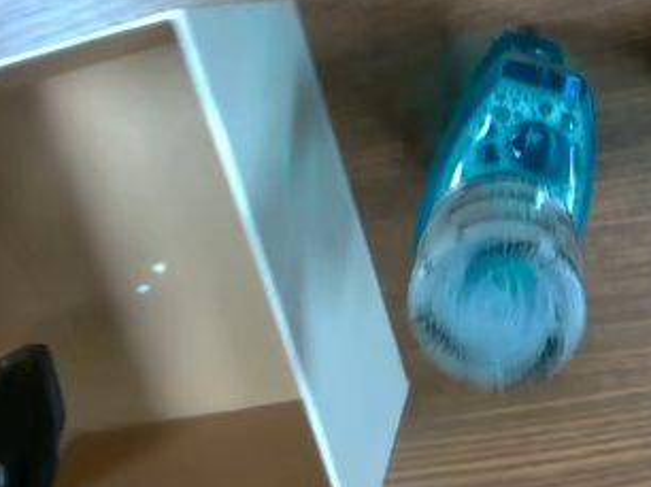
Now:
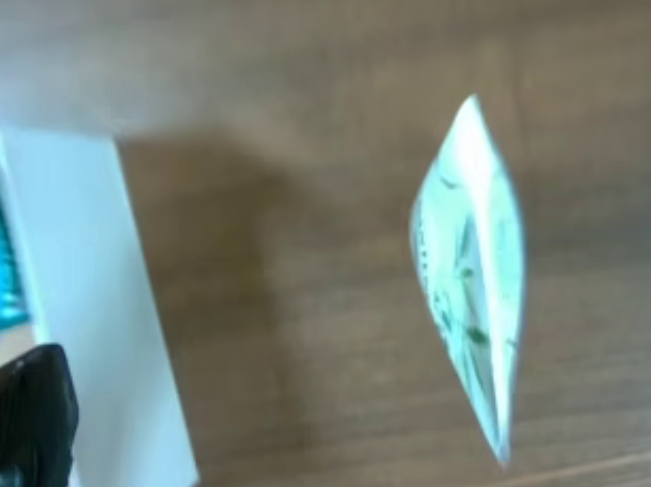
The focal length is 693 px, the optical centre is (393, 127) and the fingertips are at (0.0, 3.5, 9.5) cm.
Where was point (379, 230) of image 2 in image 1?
[640, 77]
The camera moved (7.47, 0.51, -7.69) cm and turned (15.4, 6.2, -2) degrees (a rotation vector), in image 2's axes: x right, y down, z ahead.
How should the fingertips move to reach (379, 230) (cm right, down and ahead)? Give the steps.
In image 1: (640, 77)
Lens distortion: small
With the camera's turn undone = (640, 77) rotated by (-15.4, -6.2, 2) degrees = (560, 271)
Parallax in x = 560 - 379 = 181 px
Pixels from centre = 560 - 393 = 167 px
Depth = (focal length · move right - pixels from centre · move ahead) / parallax = (693 · 7.47 - 167 · (-7.69)) / 181 = (5176.71 - (-1284.23)) / 181 = 6460.94 / 181 = 35.7 cm
Right of the camera = (x - centre x) · depth / focal length = (379 - 393) · 35.7 / 693 = -0.7 cm
Down from the camera = (y - centre y) · depth / focal length = (230 - 127) · 35.7 / 693 = 5.3 cm
From the fingertips = (right, down, depth) - fingertips = (-0.7, 5.3, 35.7) - (0.0, 3.5, 9.5) = (-0.7, 1.8, 26.2) cm
Between the fingers? no
